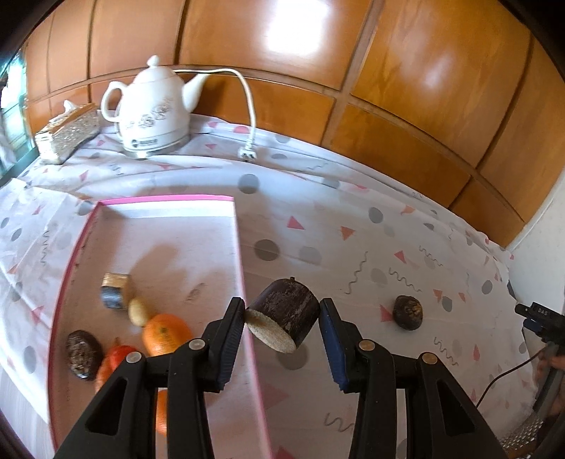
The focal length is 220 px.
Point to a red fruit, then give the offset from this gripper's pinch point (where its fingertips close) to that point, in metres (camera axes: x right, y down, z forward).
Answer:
[117,357], offset (-0.125, 0.050, -0.017)

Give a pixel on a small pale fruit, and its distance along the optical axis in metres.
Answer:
(138, 311), 0.146 metres

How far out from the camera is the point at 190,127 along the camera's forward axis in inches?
15.77

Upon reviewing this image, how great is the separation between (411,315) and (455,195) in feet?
1.387

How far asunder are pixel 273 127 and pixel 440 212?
1.509 ft

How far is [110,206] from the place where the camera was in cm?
21.0

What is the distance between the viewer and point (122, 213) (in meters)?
0.221

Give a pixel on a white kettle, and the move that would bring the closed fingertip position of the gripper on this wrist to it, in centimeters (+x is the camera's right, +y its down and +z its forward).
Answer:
[153,105], offset (-21.7, -27.4, 13.4)

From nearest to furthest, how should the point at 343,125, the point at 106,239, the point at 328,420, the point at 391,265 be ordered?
the point at 328,420
the point at 106,239
the point at 391,265
the point at 343,125

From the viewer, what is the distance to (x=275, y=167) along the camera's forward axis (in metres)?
0.376

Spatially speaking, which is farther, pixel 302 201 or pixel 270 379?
pixel 302 201

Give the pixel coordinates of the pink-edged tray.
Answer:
[169,200]

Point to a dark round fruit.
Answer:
(82, 355)

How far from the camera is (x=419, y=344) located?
21.6cm

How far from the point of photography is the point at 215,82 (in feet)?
1.164

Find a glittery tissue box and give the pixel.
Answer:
[67, 136]

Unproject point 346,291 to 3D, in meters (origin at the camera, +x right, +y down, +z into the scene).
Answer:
(0.077, 0.054, 0.244)

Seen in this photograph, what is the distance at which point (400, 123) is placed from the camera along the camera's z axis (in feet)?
1.153

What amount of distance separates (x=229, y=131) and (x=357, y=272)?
37.4 centimetres

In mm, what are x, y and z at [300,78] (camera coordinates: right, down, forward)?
(39, -329, 332)

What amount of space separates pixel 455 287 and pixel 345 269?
0.254 metres

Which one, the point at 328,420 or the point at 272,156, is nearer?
the point at 328,420

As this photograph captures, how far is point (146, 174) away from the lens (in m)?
0.272
